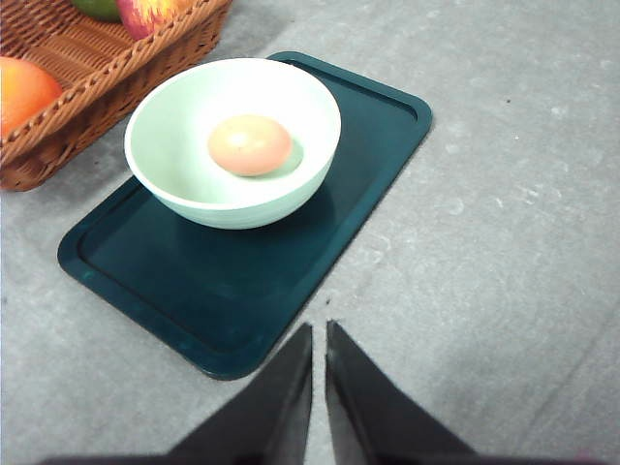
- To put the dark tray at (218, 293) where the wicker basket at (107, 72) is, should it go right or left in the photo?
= left
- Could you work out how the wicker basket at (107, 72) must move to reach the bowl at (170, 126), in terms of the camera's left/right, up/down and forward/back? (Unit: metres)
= right 0.05, down 0.04, back 0.01
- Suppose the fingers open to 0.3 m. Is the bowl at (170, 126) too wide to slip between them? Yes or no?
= no
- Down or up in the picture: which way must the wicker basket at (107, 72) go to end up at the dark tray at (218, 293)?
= down
